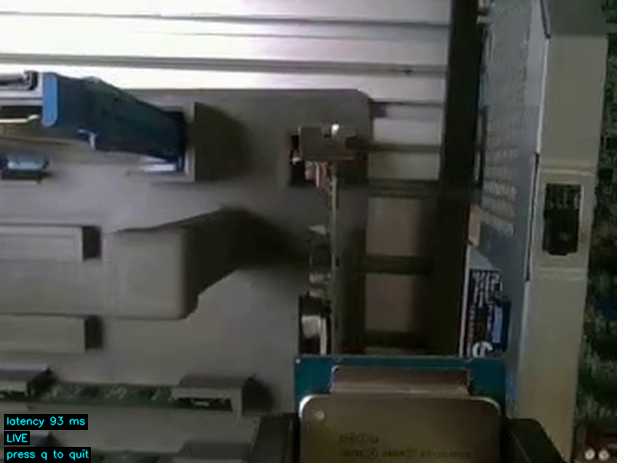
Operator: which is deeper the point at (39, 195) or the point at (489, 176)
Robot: The point at (39, 195).
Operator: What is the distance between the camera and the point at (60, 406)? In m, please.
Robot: 0.370 meters.
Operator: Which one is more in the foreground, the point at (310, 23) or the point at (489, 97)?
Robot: The point at (489, 97).
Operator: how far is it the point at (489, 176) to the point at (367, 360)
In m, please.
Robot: 0.156 meters.
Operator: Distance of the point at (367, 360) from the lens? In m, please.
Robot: 0.151 meters.
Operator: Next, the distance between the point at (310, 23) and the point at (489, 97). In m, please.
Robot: 0.114 meters.
